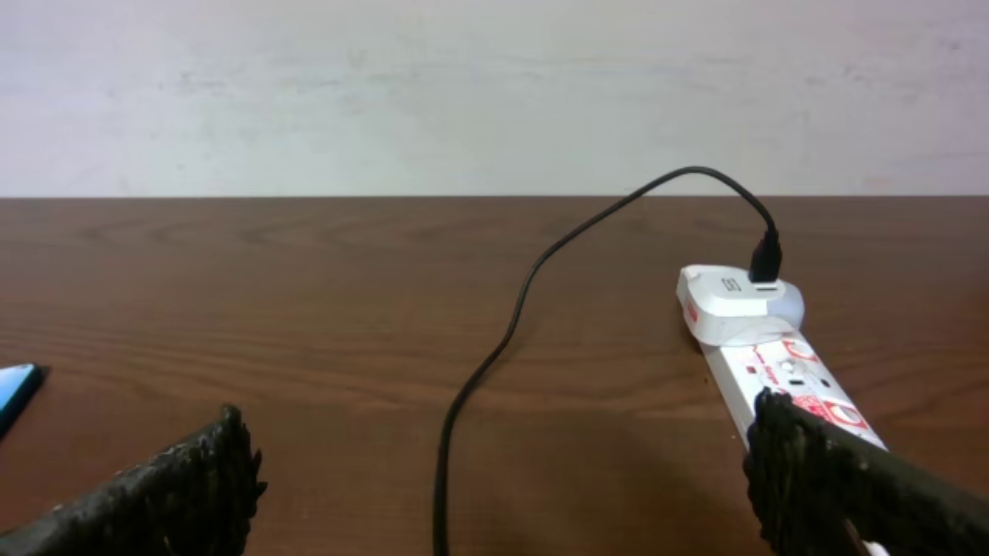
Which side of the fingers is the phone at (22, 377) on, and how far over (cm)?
left by 33.3 centimetres
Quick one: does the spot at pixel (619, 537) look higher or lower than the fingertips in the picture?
lower
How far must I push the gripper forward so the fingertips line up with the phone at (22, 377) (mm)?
approximately 217 millimetres
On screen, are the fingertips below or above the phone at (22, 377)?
below
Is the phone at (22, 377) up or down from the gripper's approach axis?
down
